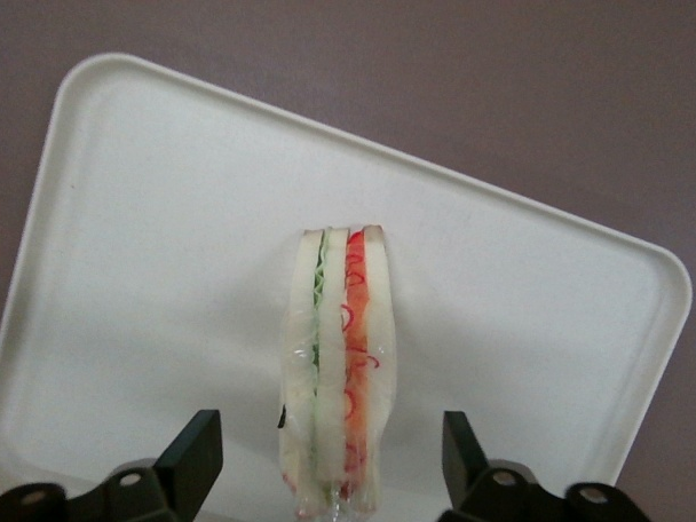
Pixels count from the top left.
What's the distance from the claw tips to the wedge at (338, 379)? ~0.034 m
